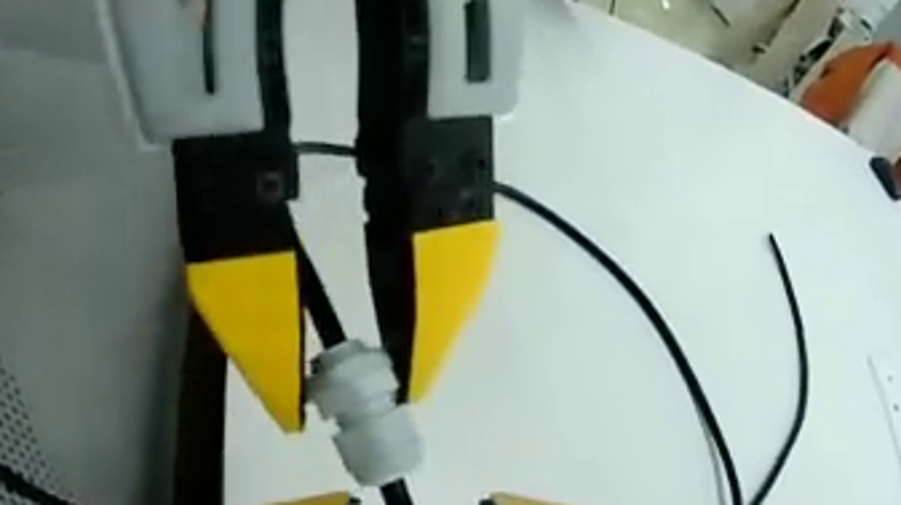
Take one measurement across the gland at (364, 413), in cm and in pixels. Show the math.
Real span ≈ 3.2 cm
Opposite edges: (331, 346), (398, 480)
Span in pixels = sqrt((398 - 331)^2 + (480 - 346)^2) = 150 px
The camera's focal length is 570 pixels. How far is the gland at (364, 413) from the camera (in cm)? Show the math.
Distance = focal length * real span / span in pixels = 570 * 3.2 / 150 = 12.2 cm
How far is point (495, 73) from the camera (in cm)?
11.4
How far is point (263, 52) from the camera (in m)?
0.091
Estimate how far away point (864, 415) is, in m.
0.377
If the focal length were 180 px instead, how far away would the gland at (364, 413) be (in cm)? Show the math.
Distance = focal length * real span / span in pixels = 180 * 3.2 / 150 = 3.8 cm
